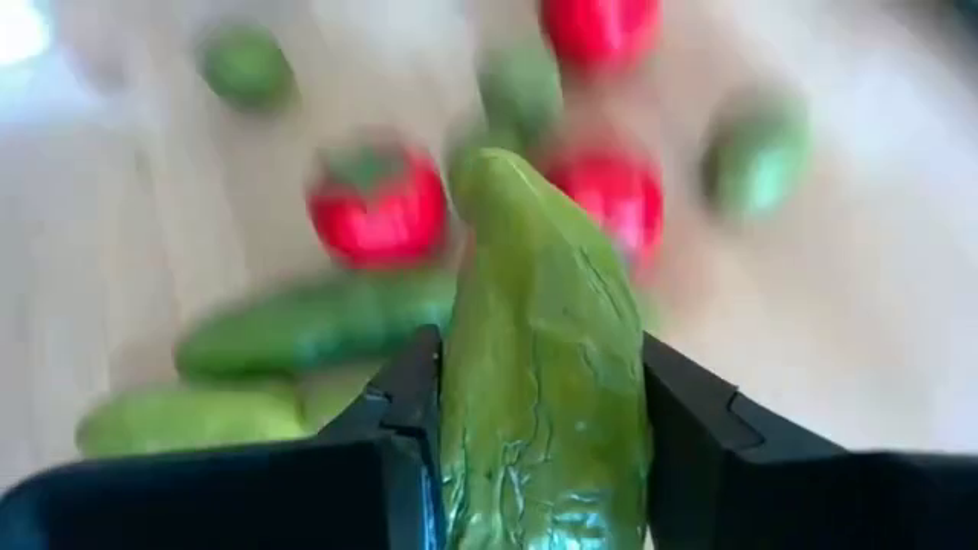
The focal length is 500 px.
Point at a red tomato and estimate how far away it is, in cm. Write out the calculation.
Location: (599, 29)
Opposite edges: (549, 36), (654, 36)
Apparent span = 654 - 549 = 105 px
True span ≈ 6.0 cm
Depth = focal length * true span / apparent span = 500 * 6.0 / 105 = 28.6 cm
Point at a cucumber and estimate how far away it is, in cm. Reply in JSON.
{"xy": [544, 420], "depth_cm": 7.5}
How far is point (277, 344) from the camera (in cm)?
23.1
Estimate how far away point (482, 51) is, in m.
0.327
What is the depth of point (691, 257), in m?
0.262
